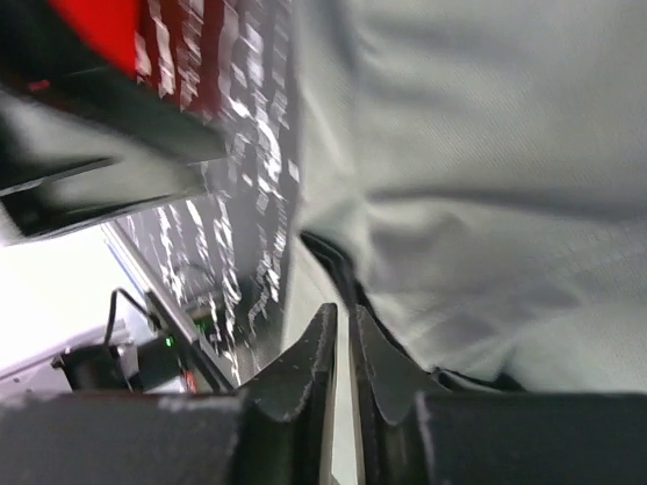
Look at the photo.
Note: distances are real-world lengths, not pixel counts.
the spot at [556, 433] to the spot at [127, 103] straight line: 22.6 centimetres.
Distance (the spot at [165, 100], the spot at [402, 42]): 11.4 centimetres.
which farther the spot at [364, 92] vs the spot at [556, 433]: The spot at [364, 92].
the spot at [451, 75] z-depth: 16.5 centimetres.
